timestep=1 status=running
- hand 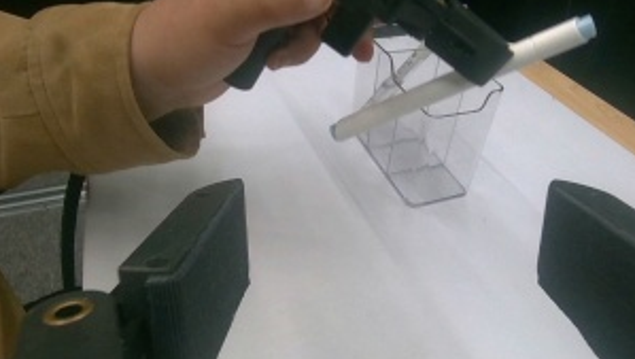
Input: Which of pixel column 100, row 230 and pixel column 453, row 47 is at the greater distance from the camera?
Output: Pixel column 100, row 230.
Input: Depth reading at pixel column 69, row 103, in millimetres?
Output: 249 mm.
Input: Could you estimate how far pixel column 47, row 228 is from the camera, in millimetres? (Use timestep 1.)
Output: 1323 mm.
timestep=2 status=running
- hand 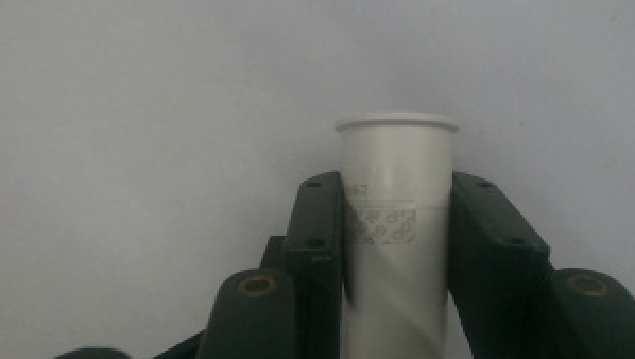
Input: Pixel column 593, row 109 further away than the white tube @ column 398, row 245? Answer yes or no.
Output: Yes.
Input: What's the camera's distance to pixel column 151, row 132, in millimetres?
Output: 121 mm.
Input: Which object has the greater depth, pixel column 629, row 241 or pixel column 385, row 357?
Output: Pixel column 629, row 241.
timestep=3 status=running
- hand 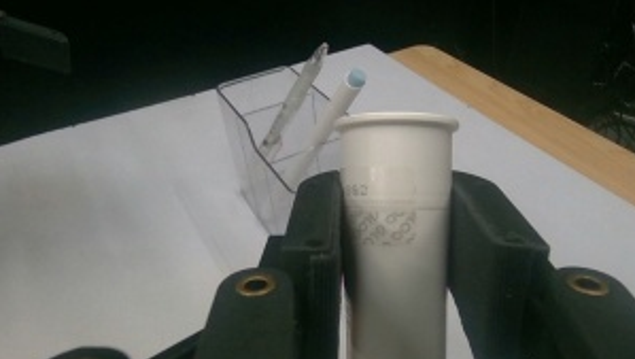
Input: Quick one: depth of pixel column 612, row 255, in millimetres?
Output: 325 mm.
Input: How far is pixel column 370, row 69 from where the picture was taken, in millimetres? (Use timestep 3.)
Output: 580 mm.
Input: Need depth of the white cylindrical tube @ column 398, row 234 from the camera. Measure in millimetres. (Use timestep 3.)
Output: 82 mm.
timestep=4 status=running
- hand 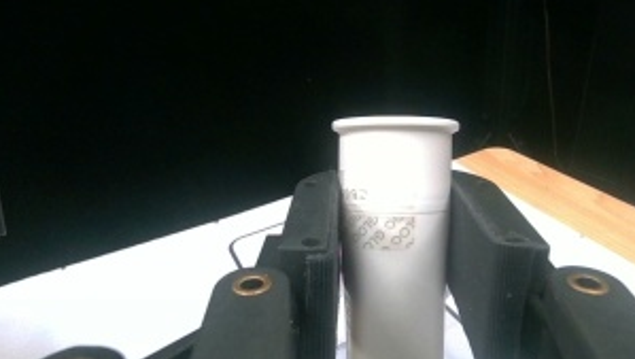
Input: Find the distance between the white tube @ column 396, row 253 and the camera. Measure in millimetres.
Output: 88 mm.
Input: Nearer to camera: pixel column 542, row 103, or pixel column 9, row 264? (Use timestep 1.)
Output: Pixel column 542, row 103.
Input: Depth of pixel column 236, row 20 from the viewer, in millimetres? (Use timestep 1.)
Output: 209 mm.
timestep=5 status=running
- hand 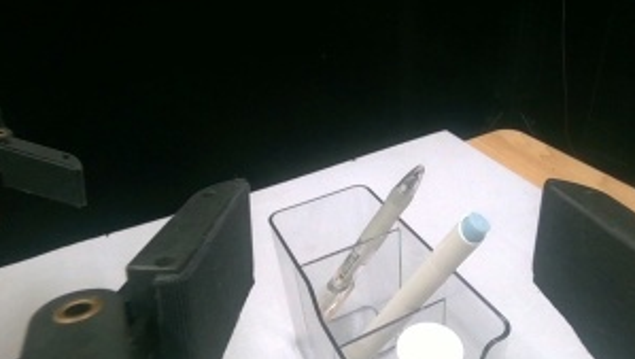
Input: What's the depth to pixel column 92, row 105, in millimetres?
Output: 825 mm.
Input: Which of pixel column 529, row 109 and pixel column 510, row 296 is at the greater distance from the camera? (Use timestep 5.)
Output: Pixel column 529, row 109.
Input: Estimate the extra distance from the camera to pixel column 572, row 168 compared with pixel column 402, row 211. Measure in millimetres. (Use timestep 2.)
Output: 51 mm.
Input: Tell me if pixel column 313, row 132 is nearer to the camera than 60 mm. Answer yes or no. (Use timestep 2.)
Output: No.
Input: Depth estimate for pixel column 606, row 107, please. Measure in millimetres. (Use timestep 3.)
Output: 1691 mm.
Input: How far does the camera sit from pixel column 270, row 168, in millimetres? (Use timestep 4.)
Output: 1018 mm.
